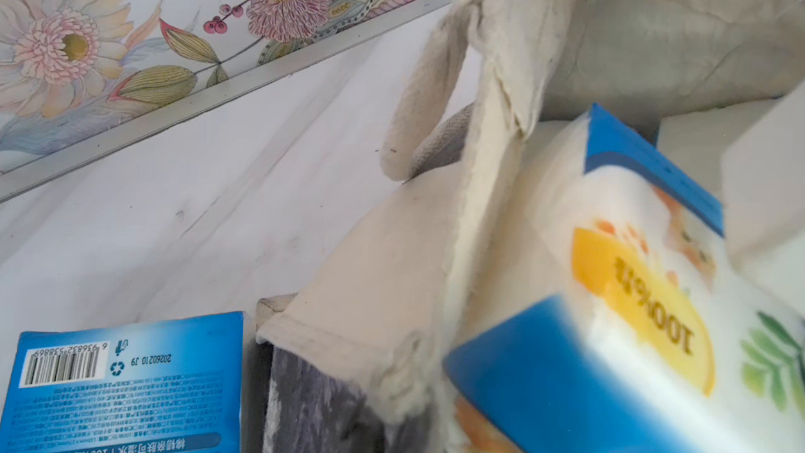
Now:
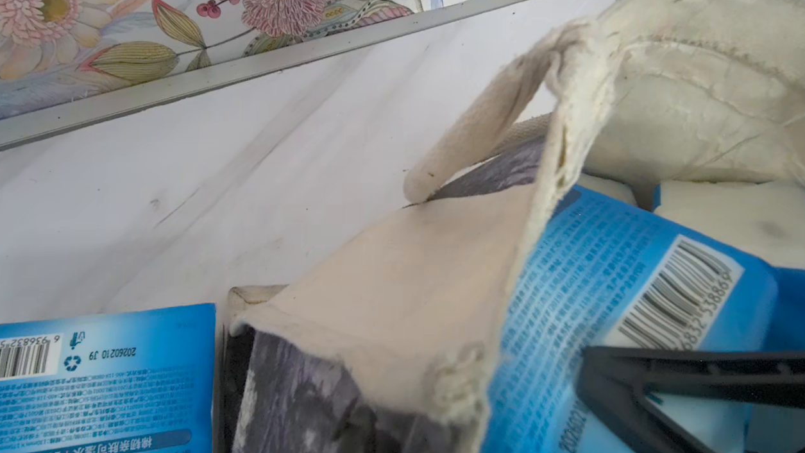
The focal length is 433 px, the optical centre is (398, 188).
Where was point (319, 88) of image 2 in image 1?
[328, 86]
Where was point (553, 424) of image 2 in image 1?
moved
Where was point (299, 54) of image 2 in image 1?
[310, 56]
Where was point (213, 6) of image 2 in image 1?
[219, 22]
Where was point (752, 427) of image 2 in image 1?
moved
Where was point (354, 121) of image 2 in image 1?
[365, 114]
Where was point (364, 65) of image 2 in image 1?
[372, 57]
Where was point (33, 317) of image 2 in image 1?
[84, 326]
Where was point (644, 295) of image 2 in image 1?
moved
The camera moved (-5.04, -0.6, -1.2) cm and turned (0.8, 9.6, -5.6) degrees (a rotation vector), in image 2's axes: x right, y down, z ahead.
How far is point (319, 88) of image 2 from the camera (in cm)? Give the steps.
Same point in image 1: (328, 86)
Lens distortion: small
Without the rotation = (328, 86) rotated by (-0.8, -9.6, 5.6) degrees = (262, 78)
Disparity in x = 262 − 319 = -57 px
Pixels from centre = 262 − 398 = -136 px
Depth = (focal length × move right − pixels from centre × move ahead) / disparity = (433 × (-5.04) − (-136) × (-1.2)) / (-57) = (-2182.32 − 163.2) / (-57) = -2345.52 / (-57) = 41.1 cm
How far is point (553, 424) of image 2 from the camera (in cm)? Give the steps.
Same point in image 1: it moved, so can't triangulate
Estimated depth ≈ 11.2 cm
